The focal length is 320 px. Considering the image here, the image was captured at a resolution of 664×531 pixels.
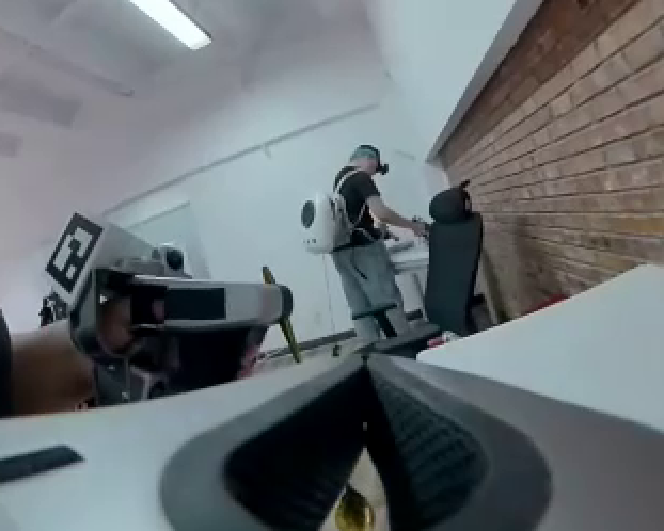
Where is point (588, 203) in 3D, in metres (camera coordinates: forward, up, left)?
(0.765, 0.151, -0.746)

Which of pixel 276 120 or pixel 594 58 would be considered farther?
pixel 276 120

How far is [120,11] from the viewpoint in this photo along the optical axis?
199.0 cm

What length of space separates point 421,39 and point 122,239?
1.66 m

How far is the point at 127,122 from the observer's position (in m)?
3.34

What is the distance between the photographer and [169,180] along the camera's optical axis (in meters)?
3.41

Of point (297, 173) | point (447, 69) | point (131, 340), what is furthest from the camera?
point (297, 173)

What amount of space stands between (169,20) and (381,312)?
2.49 metres

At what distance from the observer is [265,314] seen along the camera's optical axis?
0.21m

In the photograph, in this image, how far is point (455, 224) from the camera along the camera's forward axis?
1.41m

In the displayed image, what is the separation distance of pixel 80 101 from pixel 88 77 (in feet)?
3.11

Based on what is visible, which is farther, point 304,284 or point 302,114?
point 304,284

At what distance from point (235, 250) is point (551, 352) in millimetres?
3285

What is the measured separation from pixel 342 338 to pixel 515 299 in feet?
6.49

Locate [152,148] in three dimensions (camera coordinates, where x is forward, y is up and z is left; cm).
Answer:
(336.0, 127.7, 211.2)

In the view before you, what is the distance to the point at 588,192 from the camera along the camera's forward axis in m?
0.75

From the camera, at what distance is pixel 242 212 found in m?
3.35

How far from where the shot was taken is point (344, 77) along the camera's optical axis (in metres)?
2.90

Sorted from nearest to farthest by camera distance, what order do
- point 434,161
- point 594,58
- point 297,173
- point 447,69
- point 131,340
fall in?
point 131,340, point 594,58, point 447,69, point 434,161, point 297,173

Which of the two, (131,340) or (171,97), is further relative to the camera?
(171,97)

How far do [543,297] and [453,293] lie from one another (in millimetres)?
470

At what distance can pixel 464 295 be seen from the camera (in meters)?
1.26

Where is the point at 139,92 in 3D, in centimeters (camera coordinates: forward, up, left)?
(323.8, 195.3, 236.5)
